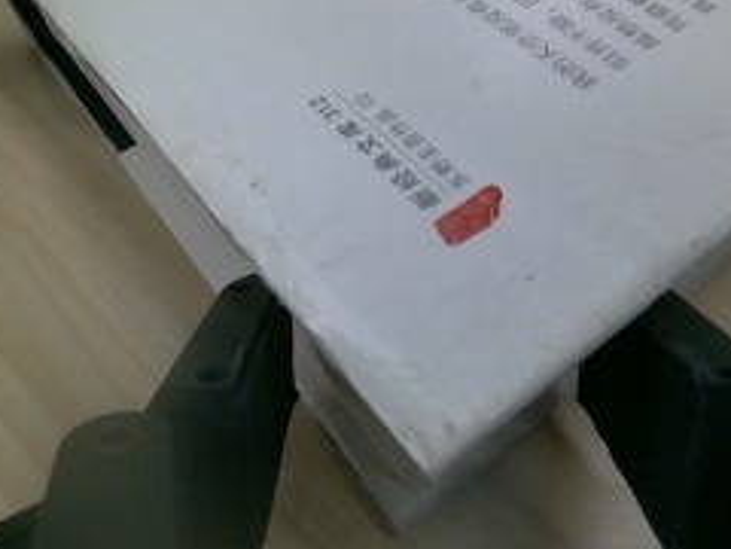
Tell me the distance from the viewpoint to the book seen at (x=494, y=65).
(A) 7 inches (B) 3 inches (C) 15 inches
(B)
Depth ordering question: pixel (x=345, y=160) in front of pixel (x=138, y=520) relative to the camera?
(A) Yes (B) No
(B)
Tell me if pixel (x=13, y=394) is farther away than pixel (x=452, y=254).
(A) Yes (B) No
(A)
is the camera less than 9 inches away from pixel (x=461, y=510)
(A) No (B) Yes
(B)
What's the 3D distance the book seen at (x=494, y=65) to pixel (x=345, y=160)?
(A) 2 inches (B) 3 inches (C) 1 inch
(C)
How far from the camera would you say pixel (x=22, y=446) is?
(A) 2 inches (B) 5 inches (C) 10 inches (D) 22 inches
(B)
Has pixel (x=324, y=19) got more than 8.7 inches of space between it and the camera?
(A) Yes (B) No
(B)
